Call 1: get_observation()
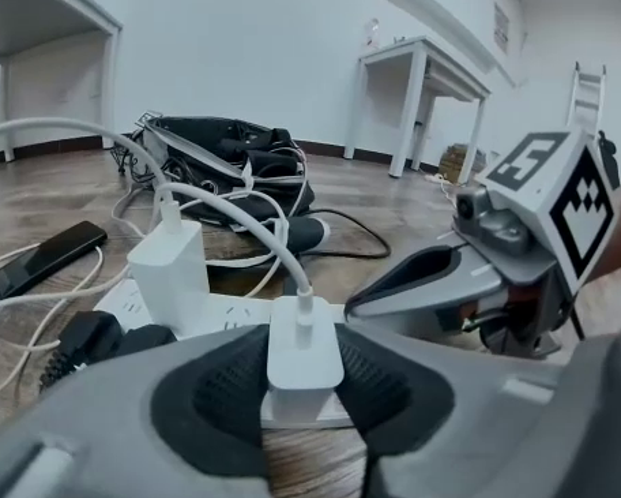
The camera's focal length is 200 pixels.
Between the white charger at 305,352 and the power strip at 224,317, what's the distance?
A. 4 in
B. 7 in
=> A
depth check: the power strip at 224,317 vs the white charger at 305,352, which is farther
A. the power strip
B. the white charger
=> A
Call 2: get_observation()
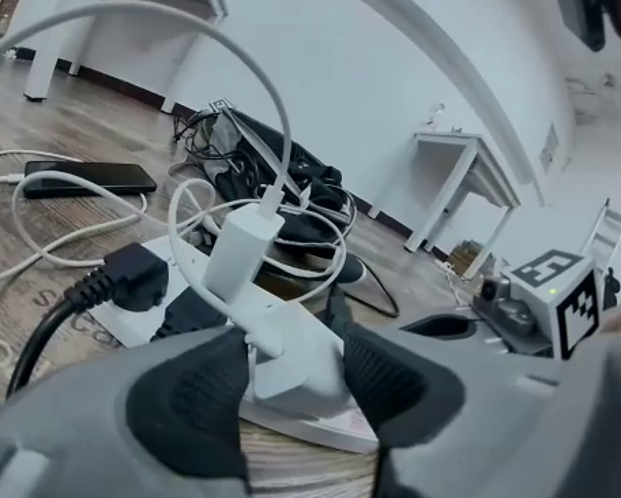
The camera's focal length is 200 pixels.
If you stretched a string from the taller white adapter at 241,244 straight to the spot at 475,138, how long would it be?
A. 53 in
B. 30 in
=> A
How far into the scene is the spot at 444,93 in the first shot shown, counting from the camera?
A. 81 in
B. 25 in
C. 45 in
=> C
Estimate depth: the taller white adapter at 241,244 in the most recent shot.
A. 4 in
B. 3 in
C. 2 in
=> A
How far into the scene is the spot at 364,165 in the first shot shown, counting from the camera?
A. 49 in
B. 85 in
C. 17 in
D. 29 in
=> A
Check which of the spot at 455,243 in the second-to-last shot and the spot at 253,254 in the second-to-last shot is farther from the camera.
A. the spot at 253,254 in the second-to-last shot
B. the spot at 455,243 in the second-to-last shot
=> A
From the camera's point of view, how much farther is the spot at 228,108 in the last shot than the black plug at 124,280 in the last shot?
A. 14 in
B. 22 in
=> A
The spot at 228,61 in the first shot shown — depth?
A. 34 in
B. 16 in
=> A
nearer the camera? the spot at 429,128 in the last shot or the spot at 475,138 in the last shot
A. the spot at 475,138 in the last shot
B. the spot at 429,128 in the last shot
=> A
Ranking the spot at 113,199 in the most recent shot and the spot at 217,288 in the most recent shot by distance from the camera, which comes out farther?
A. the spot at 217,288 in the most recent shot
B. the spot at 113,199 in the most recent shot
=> B
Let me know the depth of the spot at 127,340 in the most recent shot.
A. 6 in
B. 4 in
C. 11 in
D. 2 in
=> B
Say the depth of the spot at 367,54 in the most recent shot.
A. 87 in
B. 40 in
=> B
